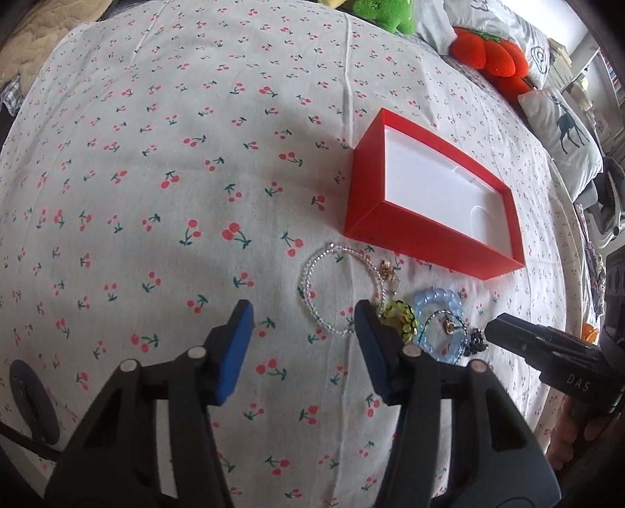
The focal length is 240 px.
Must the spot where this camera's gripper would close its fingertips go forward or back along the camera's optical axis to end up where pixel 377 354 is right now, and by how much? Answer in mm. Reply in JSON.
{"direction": "back", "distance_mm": 49}

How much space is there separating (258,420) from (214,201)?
0.470ft

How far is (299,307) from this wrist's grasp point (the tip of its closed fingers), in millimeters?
15

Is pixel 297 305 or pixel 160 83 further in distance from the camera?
pixel 160 83

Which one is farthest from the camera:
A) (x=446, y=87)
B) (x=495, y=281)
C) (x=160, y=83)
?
(x=446, y=87)

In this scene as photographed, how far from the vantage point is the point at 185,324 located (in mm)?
124

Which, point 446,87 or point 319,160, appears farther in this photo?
point 446,87

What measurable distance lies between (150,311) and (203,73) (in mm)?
228

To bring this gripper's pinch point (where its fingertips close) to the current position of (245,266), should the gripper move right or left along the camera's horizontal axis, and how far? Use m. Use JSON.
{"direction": "left", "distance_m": 0.034}

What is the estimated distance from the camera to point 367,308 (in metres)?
0.10

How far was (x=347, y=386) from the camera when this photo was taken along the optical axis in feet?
0.45

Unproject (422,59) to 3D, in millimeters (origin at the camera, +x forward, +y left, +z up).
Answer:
(271, -199, 307)

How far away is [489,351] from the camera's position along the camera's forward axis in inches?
6.82

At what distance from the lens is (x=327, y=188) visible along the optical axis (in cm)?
18.0

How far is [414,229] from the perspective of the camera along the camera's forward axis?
5.73 inches

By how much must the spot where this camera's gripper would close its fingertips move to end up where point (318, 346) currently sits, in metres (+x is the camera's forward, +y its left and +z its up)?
(0.011, -0.011, -0.028)

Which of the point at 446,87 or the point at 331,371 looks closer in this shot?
the point at 331,371

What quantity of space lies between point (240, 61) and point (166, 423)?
333 mm

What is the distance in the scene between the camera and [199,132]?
0.17 metres

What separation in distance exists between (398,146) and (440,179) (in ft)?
0.16

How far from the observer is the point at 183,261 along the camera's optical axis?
13.4 cm

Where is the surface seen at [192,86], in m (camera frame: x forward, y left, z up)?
(0.180, 0.107, 0.157)

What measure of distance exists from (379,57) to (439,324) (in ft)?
1.14

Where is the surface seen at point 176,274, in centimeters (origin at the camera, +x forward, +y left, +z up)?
(13.1, 7.6, -1.7)

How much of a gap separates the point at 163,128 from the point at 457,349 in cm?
31.8

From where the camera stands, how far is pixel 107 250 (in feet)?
0.40

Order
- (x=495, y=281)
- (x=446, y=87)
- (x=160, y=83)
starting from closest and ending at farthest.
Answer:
(x=160, y=83)
(x=495, y=281)
(x=446, y=87)
